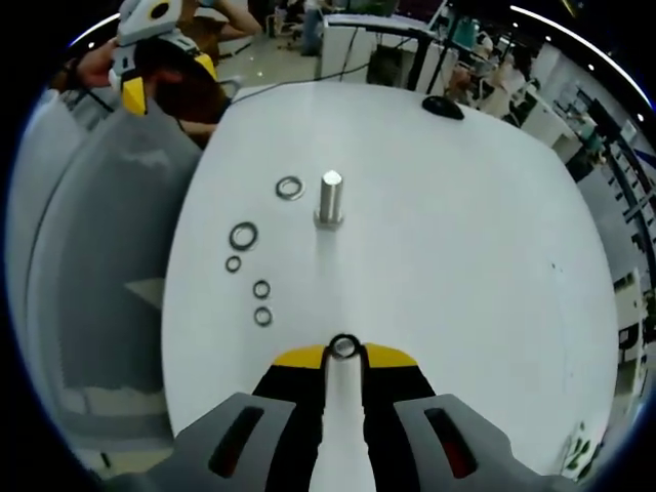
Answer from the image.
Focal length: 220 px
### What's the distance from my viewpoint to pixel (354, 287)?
around 209 millimeters

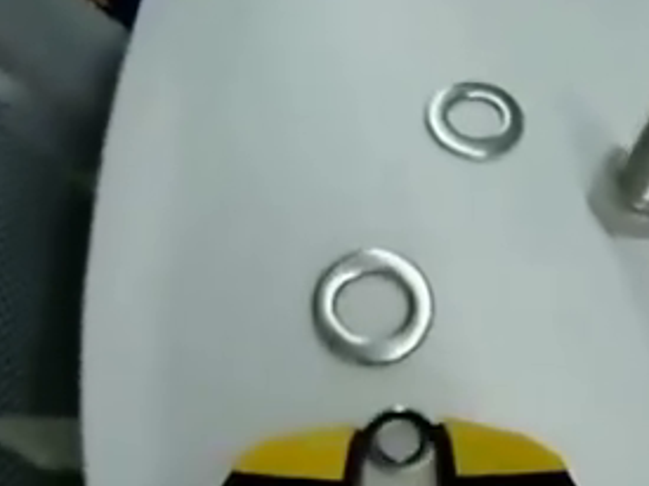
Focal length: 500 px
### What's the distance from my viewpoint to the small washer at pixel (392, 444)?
around 129 millimeters

